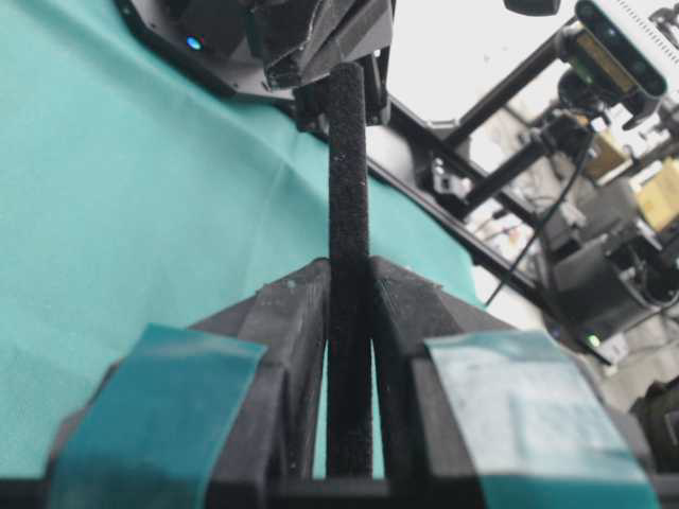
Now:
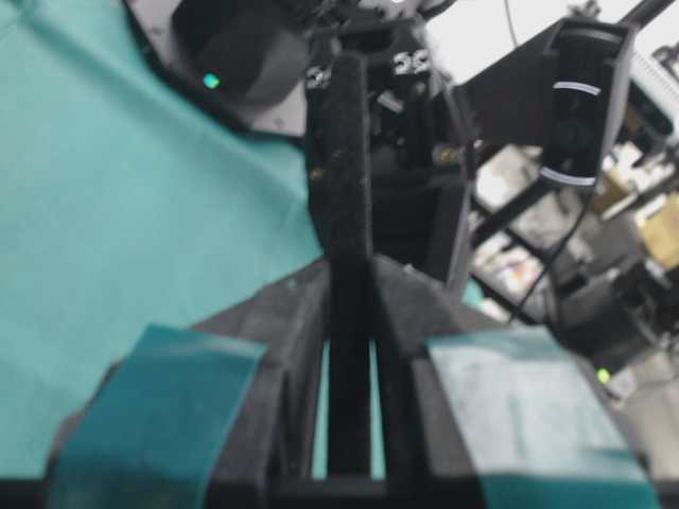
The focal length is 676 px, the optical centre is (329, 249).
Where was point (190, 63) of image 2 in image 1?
[171, 26]
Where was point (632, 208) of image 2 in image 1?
[628, 174]
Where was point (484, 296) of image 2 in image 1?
[474, 263]
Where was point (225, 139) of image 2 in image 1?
[209, 104]
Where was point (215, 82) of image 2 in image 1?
[198, 46]
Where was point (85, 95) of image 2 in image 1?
[63, 60]
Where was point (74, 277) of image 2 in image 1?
[54, 245]
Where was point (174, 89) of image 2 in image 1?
[156, 53]
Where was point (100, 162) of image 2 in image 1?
[79, 128]
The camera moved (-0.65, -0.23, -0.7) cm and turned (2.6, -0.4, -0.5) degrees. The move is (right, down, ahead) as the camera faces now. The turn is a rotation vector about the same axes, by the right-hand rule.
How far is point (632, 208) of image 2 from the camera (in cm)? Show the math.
In image 1: (628, 174)
Lens distortion: small
Corrected for the turn = (628, 174) rotated by (-2.6, 0.4, 0.5) degrees = (633, 207)
Parallax in x = 633 − 632 = 1 px, too small to triangulate
Depth ≈ 435.9 cm
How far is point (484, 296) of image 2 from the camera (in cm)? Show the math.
In image 1: (474, 263)
Lens distortion: small
Corrected for the turn = (474, 263) rotated by (-2.6, 0.4, 0.5) degrees = (479, 295)
Parallax in x = 479 − 484 = -5 px, too small to triangulate
Depth ≈ 77.7 cm
